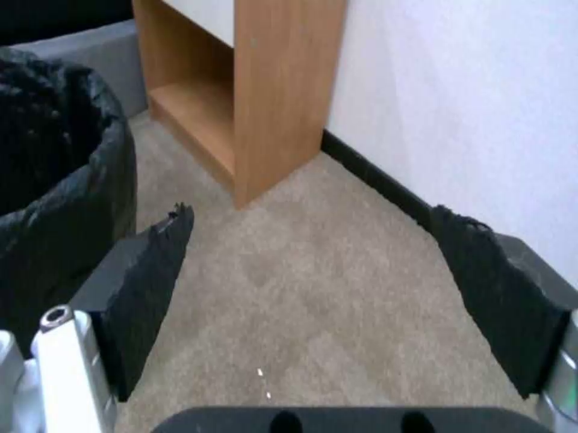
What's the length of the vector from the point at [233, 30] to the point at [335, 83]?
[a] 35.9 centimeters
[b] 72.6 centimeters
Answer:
a
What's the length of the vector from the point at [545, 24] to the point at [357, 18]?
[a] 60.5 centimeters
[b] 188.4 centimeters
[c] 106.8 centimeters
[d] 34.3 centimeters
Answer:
d
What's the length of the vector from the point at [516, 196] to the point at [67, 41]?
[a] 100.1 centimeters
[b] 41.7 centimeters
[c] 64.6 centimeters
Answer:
a
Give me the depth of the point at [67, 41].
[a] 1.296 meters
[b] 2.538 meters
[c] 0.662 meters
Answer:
c
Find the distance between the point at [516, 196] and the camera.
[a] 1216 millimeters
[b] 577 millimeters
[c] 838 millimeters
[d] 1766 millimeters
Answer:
b
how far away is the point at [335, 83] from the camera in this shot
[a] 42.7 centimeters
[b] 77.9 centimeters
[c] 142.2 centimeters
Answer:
b
